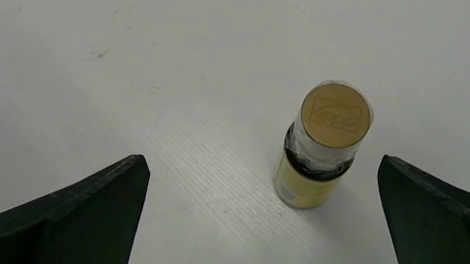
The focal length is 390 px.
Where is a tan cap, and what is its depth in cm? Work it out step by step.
Location: (337, 116)
Opposite edges: (306, 96), (364, 135)
Size in pixels = sqrt((364 - 306)**2 + (135 - 96)**2) = 70 px
Real size ~ 2.7 cm
Distance from the camera = focal length * real size / size in pixels = 390 * 2.7 / 70 = 15.0 cm
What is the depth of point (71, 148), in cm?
30.1
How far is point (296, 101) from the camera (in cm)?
31.3
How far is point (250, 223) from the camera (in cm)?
28.1
